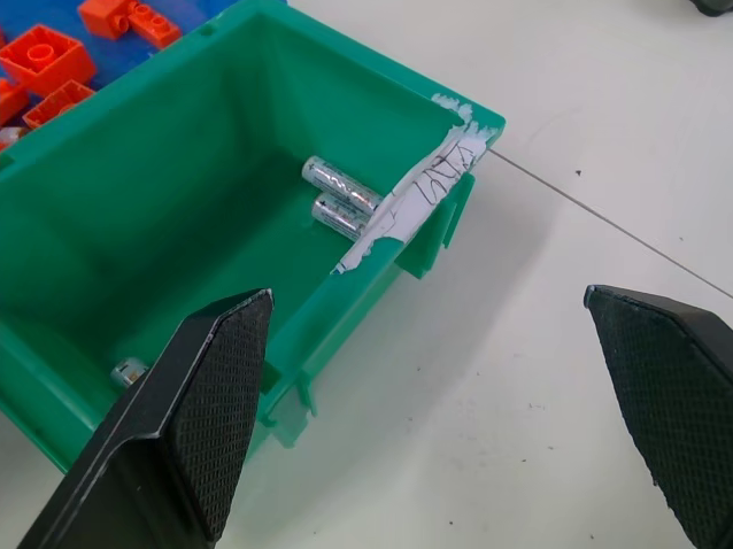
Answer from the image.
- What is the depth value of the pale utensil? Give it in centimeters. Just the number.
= no pale utensil visible
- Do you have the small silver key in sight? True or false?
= false
